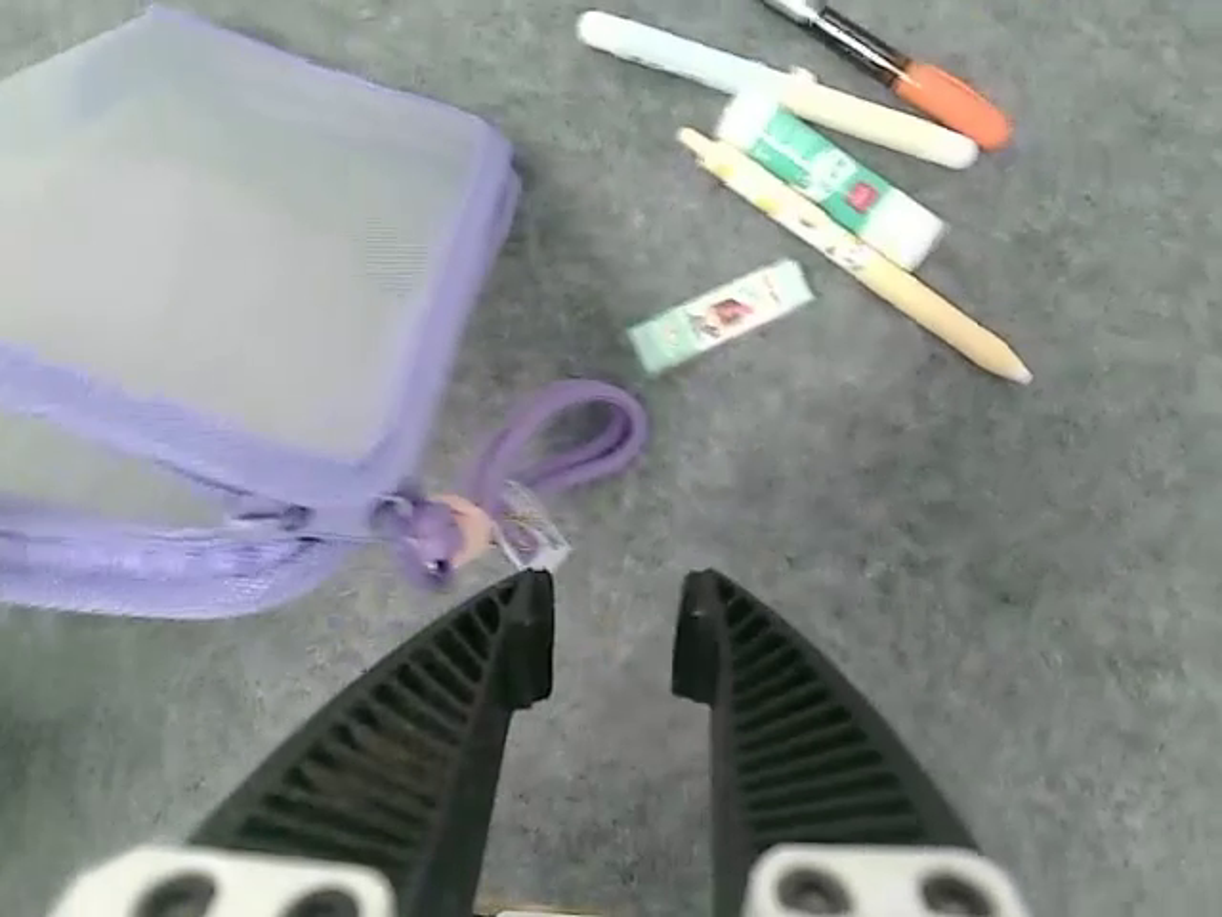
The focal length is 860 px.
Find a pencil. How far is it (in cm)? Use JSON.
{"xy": [860, 258], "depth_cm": 28.7}
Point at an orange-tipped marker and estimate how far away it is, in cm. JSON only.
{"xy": [898, 67], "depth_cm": 29.2}
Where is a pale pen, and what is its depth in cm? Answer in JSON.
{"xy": [770, 81], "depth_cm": 29.1}
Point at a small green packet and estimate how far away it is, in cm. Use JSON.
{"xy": [722, 316], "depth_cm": 28.7}
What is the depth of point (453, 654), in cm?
11.1
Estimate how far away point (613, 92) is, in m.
0.29
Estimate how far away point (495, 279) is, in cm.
28.8
